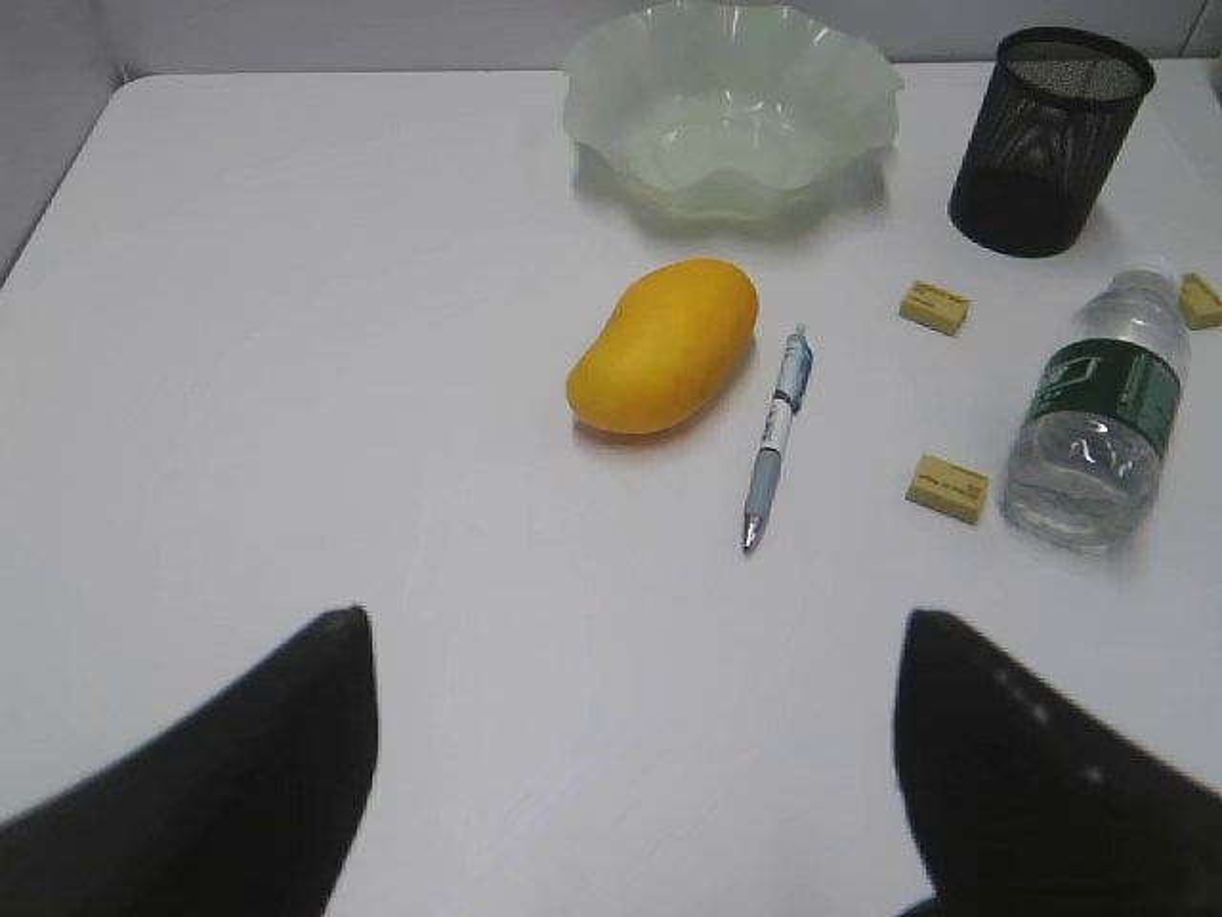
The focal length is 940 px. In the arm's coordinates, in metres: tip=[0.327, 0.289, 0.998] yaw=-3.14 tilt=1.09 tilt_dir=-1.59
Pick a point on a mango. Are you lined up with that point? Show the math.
Mango: pixel (676, 335)
Spot straight below the gripper: below the picture
Gap right in the picture ≈ 0.032 m
Gap up in the picture ≈ 0.268 m
Picture right, in the arm's axes = (cos(yaw), sin(yaw)) = (cos(-3.14), sin(-3.14)) = (-1.000, -0.002)
Picture up, in the arm's axes = (-sin(yaw), cos(yaw)) = (0.002, -1.000)
Move = gap right × picture right + gap up × picture up = 0.032 × (-1.000, -0.002) + 0.268 × (0.002, -1.000) = (-0.031, -0.268) m
Goal = tip + move = (0.327, 0.289) + (-0.031, -0.268) = (0.296, 0.021) m
Distance to move = √((-0.031)² + (-0.268)²) = 0.270 m
Lined up (within 0.02 m)? 0.270 ≥ 0.02, so no
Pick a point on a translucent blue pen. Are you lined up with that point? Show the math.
Translucent blue pen: pixel (795, 367)
Spot straight below the gripper: below the picture
Gap right in the picture ≈ 0.098 m
Gap up in the picture ≈ 0.290 m
Picture right, in the arm's axes = (cos(yaw), sin(yaw)) = (cos(-3.14), sin(-3.14)) = (-1.000, -0.002)
Picture up, in the arm's axes = (-sin(yaw), cos(yaw)) = (0.002, -1.000)
Move = gap right × picture right + gap up × picture up = 0.098 × (-1.000, -0.002) + 0.290 × (0.002, -1.000) = (-0.097, -0.290) m
Goal = tip + move = (0.327, 0.289) + (-0.097, -0.290) = (0.230, -0.001) m
Distance to move = √((-0.097)² + (-0.290)²) = 0.306 m
Lined up (within 0.02 m)? 0.306 ≥ 0.02, so no
